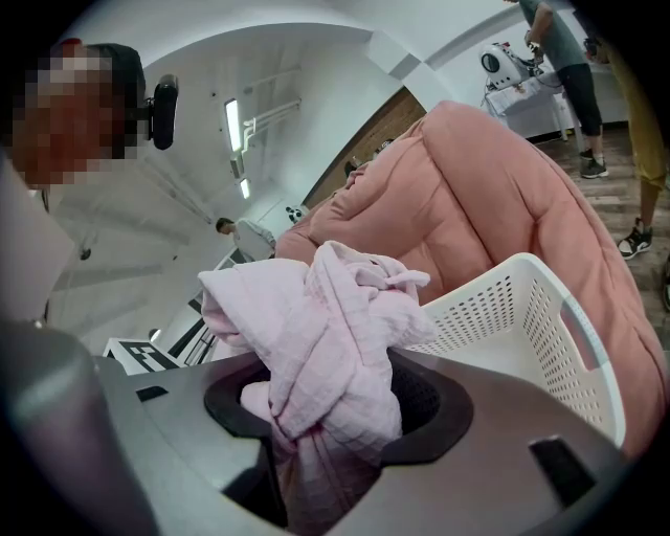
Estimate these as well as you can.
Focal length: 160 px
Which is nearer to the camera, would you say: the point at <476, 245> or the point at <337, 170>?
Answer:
the point at <476, 245>
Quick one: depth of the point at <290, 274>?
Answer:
about 9.8 centimetres
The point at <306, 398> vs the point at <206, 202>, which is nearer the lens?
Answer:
the point at <306, 398>
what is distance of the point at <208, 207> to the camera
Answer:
about 379.2 centimetres
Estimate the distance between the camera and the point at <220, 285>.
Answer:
about 8.1 centimetres
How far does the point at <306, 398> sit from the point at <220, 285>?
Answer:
about 7.8 centimetres
